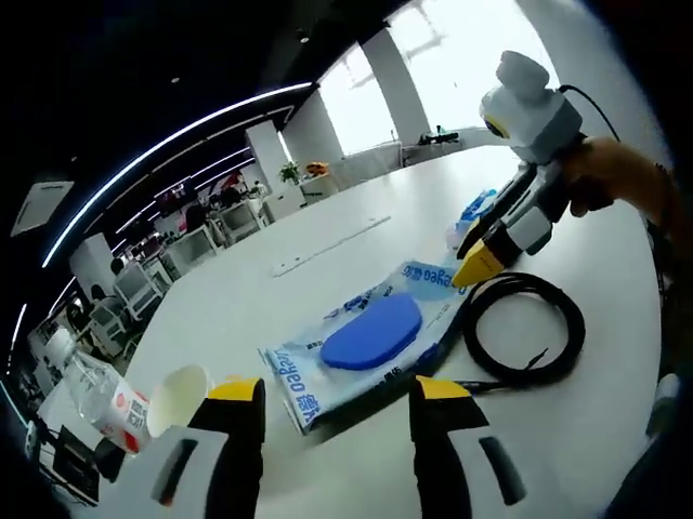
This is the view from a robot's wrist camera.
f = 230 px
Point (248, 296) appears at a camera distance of 41.6cm.
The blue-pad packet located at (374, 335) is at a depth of 20.8cm.
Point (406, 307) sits 22.6cm from the camera.
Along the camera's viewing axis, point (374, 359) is 18.1cm out.
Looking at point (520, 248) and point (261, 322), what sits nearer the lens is point (520, 248).
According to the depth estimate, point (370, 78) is 241.5cm from the camera.
